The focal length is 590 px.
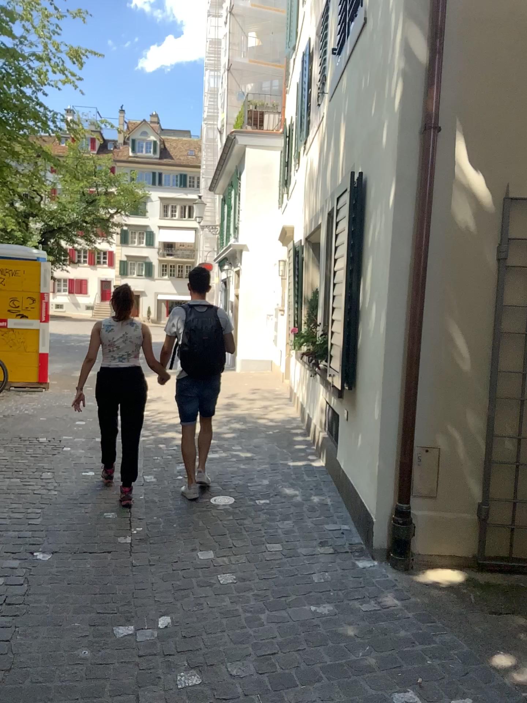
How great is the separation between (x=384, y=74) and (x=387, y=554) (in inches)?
116

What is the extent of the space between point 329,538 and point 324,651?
3.98ft

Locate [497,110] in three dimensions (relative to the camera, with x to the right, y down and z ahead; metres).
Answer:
(1.28, -1.32, 3.25)

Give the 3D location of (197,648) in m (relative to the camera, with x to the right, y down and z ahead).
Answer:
(-0.29, 1.31, 2.59)

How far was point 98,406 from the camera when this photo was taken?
4590mm

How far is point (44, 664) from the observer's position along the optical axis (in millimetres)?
2416

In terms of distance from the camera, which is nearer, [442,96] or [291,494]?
[442,96]

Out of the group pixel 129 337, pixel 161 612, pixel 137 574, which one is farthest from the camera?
pixel 129 337

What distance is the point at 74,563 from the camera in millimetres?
3350

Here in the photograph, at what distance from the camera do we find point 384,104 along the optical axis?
364cm

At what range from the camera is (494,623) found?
9.32 ft

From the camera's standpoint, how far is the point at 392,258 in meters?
3.40

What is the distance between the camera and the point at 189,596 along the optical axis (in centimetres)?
302

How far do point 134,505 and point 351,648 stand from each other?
2232mm

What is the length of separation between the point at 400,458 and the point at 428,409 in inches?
13.0

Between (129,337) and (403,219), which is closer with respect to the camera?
(403,219)

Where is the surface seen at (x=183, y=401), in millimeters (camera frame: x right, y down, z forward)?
(-624, 398, 4555)

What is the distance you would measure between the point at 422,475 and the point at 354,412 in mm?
782

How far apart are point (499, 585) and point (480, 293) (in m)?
1.61

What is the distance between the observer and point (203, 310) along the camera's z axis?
4422mm

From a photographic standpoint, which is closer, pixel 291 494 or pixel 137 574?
pixel 137 574

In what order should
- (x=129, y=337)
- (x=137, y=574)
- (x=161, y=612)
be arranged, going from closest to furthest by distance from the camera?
1. (x=161, y=612)
2. (x=137, y=574)
3. (x=129, y=337)

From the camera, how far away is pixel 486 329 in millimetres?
3344
